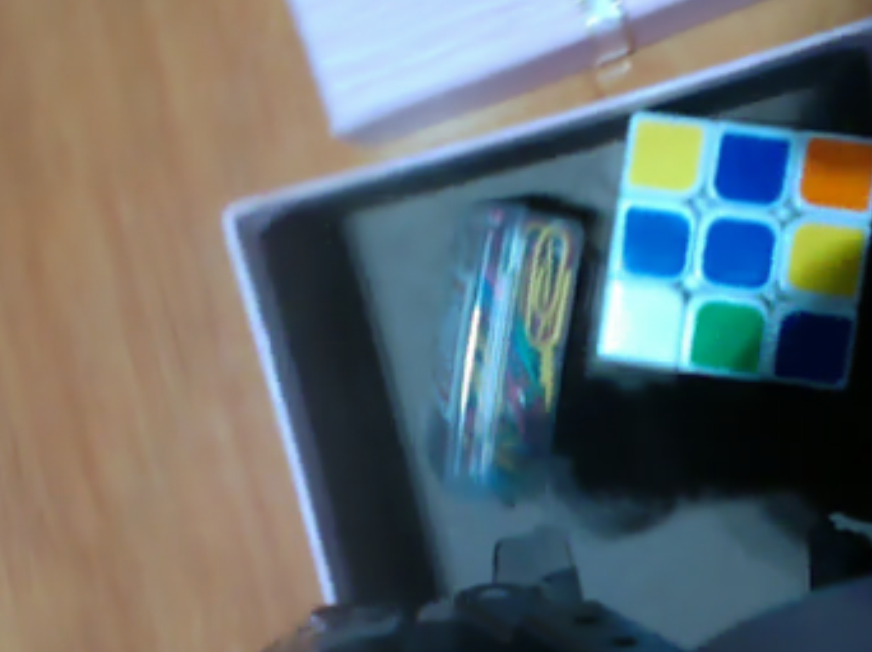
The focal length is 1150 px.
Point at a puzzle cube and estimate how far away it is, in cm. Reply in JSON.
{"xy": [748, 197], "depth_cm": 25.2}
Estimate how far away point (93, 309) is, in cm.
33.3
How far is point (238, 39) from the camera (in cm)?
32.6
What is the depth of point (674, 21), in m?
0.29
